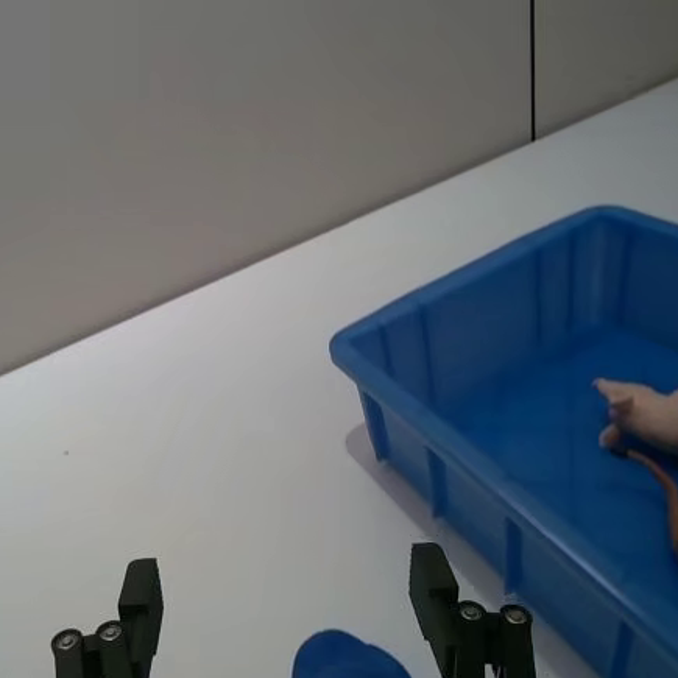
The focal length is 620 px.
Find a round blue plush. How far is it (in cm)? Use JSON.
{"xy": [353, 672], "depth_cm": 19.5}
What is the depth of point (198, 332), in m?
0.457
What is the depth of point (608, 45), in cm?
57.7
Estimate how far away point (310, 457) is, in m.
0.322
